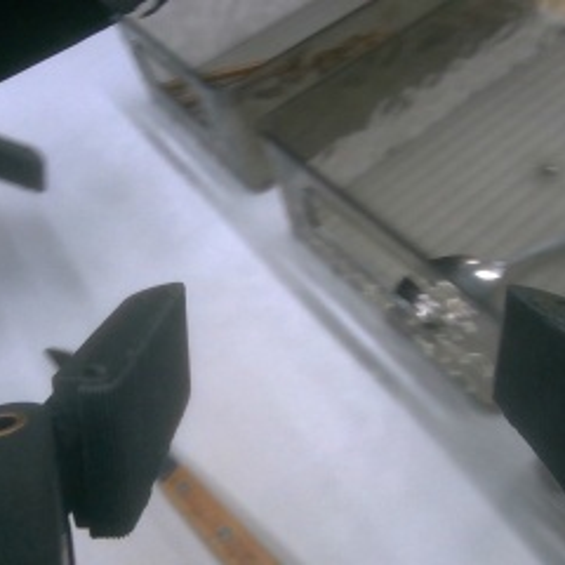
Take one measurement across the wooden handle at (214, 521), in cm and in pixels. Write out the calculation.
Real size ≈ 1.5 cm
Opposite edges: (201, 535), (227, 509)
Size in the image = sqrt((227 - 201)^2 + (535 - 509)^2) = 37 px
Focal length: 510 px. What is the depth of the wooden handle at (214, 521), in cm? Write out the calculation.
Depth = focal length * real size / size in the image = 510 * 1.5 / 37 = 20.7 cm
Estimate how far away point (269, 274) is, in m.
0.28
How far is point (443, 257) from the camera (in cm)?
26.5
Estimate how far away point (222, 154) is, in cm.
31.4
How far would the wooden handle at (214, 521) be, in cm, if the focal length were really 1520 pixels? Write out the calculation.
Depth = focal length * real size / size in the image = 1520 * 1.5 / 37 = 61.6 cm
